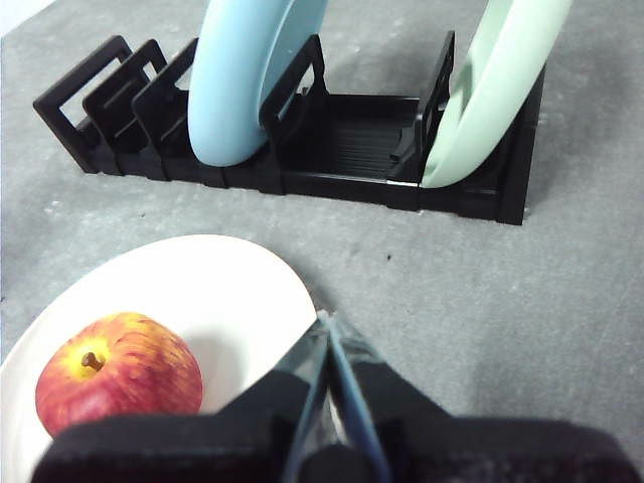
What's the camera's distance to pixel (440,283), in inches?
~11 inches.
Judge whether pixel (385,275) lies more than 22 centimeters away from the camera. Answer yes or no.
Yes.
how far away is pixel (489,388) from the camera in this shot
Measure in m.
~0.24 meters.
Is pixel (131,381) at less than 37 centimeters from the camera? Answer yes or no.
Yes.
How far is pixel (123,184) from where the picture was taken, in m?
~0.42 meters.
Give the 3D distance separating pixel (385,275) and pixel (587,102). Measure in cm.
~22 centimeters.
